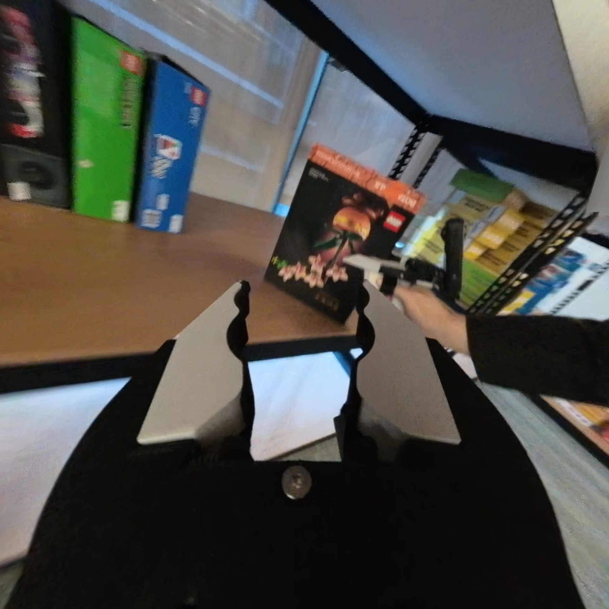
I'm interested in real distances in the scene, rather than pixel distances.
**What's the length of the vector from the spot at (579,470) to the spot at (19,314)?**
267.3 cm

**Is the spot at (121,322) out past 20 cm from the camera?**
Yes

**Report the depth value at the spot at (579,470).**
162.6 cm

**Distance from camera: which is greater, the spot at (23,362) or the spot at (237,470)?**
The spot at (23,362)

**Which of these is closer to the viewer: the spot at (19,314) or the spot at (324,501)?**
The spot at (324,501)

**What distance separates the spot at (228,523) from the camera?**
4.5 cm

